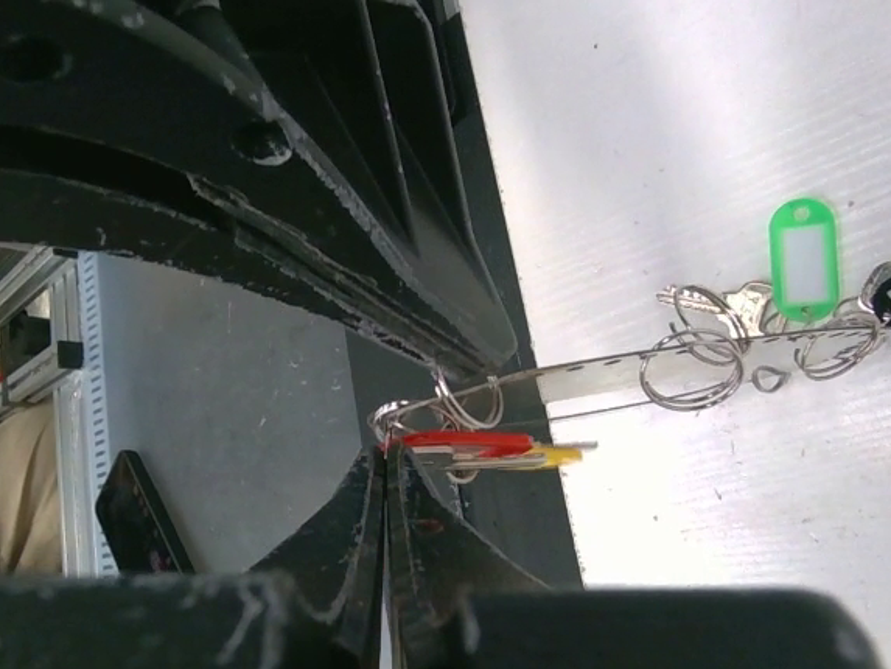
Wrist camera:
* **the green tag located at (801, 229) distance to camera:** 26.3 cm
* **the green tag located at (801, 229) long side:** 4.8 cm
